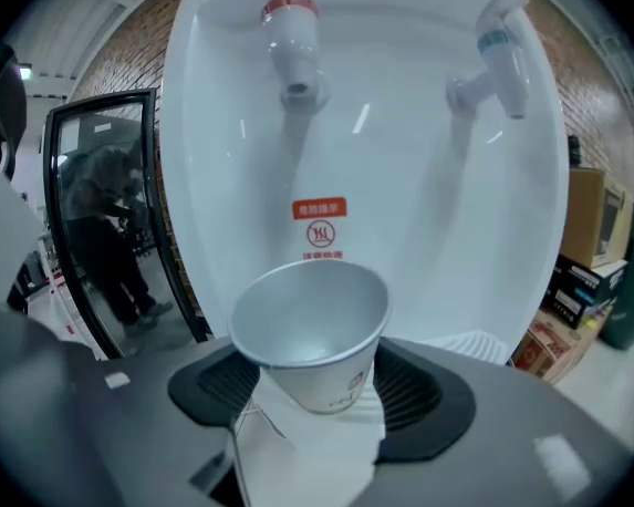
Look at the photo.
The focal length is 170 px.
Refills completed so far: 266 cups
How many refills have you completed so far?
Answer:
I have completed 266 cups so far.
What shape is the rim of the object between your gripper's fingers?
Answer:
Its rim is round.
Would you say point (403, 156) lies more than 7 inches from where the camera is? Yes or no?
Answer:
Yes
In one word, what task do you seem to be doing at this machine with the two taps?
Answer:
Dispensing
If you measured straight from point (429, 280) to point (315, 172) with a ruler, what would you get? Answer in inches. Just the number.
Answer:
12.5
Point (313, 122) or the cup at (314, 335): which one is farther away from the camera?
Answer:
point (313, 122)
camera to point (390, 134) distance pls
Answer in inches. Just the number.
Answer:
10.1
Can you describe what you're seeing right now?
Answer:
My gripper is at a white cup in front of a white water dispenser with two taps, with a mirror on the left and boxes on the right.
